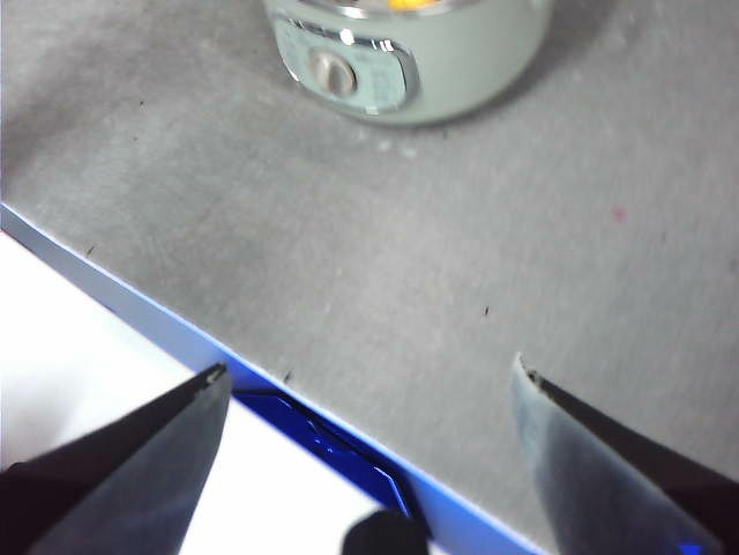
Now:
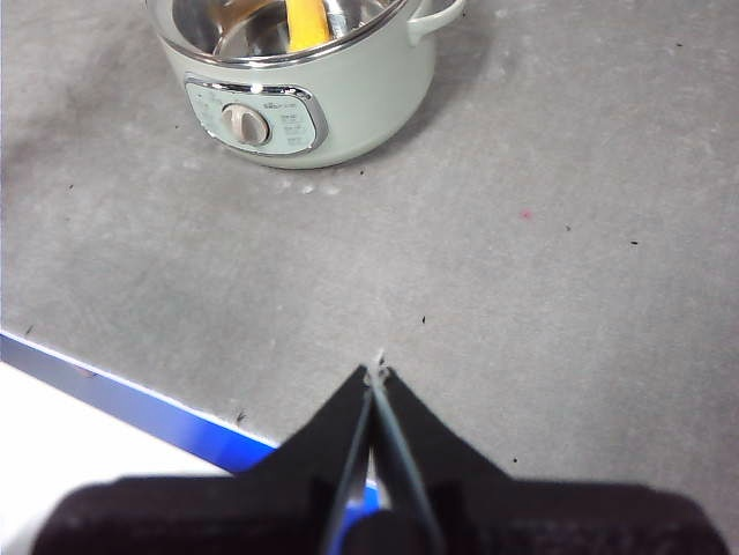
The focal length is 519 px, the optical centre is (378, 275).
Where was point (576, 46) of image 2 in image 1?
[712, 23]
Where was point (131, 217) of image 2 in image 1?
[199, 148]
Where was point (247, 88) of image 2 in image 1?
[340, 35]
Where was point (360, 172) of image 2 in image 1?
[443, 136]
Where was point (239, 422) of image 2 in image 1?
[286, 381]
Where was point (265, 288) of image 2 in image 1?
[326, 247]
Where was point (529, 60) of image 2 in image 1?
[655, 31]
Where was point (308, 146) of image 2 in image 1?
[395, 104]
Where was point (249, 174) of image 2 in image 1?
[325, 118]
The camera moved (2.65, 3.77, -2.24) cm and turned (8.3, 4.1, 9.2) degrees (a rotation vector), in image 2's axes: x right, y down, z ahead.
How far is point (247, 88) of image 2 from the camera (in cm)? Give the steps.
Match in image 1: (340, 35)
Lens distortion: small
With the camera's turn undone = (340, 35) rotated by (-8.3, -4.1, -9.2) degrees = (275, 130)
Shift in y = 130 - 88 = 42 px
Pixels from centre = 130 - 275 = -145 px
Depth = (focal length × move down - pixels from centre × move ahead) / shift = (519 × 3.77 - (-145) × (-2.24)) / 42 = (1956.63 - 324.8) / 42 = 1631.83 / 42 = 38.9 cm
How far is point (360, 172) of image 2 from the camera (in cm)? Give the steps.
Match in image 1: (443, 136)
Lens distortion: small
With the camera's turn undone = (443, 136) rotated by (-8.3, -4.1, -9.2) degrees = (388, 209)
Shift in y = 209 - 172 = 37 px
Pixels from centre = 209 - 275 = -66 px
Depth = (focal length × move down - pixels from centre × move ahead) / shift = (519 × 3.77 - (-66) × (-2.24)) / 37 = (1956.63 - 147.84) / 37 = 1808.79 / 37 = 48.9 cm
